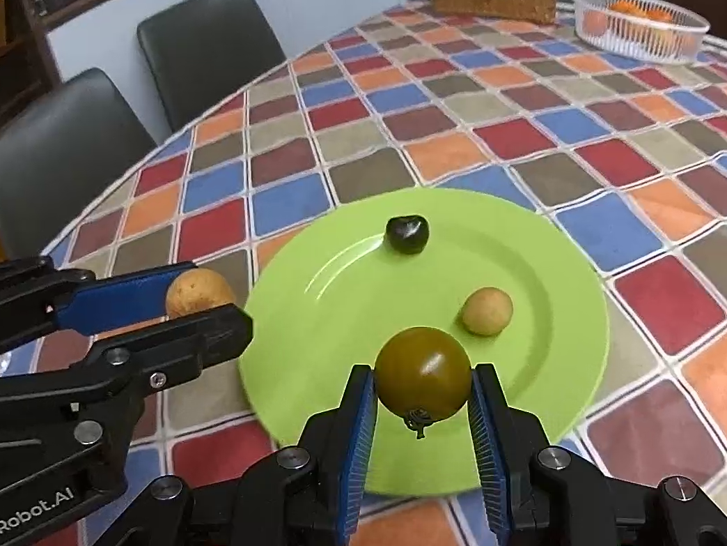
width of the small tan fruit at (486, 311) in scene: 28 mm
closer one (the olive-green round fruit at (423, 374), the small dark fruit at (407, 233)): the olive-green round fruit
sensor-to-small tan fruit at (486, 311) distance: 235 mm
